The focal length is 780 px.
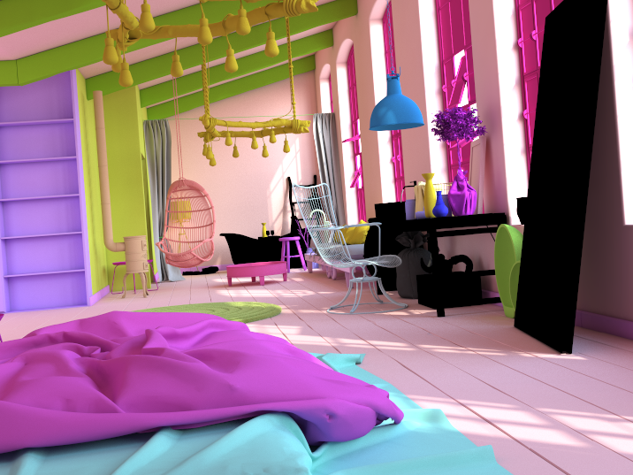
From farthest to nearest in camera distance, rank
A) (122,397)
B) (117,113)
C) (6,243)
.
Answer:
1. (117,113)
2. (6,243)
3. (122,397)

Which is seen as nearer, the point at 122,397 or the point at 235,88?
the point at 122,397

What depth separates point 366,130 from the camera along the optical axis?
1151cm

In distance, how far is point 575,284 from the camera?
14.9ft

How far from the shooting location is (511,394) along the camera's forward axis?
369 centimetres

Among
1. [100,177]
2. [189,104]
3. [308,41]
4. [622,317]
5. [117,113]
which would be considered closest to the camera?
[622,317]

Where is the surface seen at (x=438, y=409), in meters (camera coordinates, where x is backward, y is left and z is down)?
(-3.32, -0.51, 0.72)

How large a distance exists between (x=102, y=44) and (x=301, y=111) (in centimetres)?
701

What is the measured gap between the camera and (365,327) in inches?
243

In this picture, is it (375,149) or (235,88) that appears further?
(235,88)

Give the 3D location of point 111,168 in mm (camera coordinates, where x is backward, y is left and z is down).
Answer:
(-11871, 3123, -1053)

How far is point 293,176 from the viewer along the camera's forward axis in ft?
51.1

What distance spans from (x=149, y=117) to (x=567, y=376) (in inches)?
482

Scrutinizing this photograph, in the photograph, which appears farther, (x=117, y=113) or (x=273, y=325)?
(x=117, y=113)

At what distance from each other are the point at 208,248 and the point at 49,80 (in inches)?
133

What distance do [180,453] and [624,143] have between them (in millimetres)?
3613

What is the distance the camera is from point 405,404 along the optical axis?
361 cm

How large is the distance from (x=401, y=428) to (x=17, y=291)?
7811mm

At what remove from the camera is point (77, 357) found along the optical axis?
3.14 metres

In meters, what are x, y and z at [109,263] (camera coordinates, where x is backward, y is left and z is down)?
(-11.89, 3.16, 0.39)

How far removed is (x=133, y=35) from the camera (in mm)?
6157

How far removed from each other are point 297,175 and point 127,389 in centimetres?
1316

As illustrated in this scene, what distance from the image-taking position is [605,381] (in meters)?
3.80
